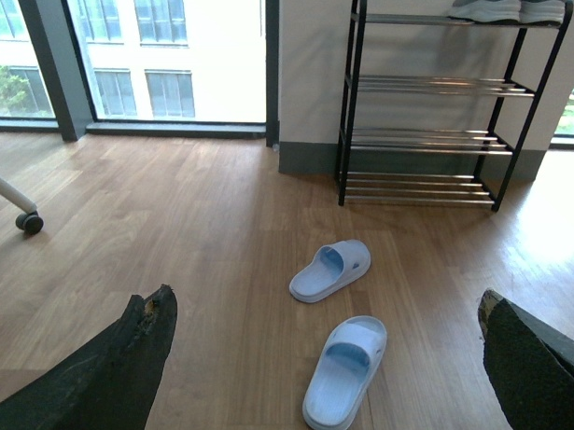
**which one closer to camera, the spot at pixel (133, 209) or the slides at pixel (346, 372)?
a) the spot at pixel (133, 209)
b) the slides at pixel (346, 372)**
b

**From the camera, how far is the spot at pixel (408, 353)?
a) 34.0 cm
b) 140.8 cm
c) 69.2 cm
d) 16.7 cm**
c

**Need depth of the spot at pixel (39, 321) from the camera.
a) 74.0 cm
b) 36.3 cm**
a

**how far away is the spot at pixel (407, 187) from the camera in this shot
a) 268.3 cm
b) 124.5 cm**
b

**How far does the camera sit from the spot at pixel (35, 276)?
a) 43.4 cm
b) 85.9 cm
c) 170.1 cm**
b

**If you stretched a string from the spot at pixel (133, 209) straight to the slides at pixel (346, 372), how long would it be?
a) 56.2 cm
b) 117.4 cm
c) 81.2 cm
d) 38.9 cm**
c

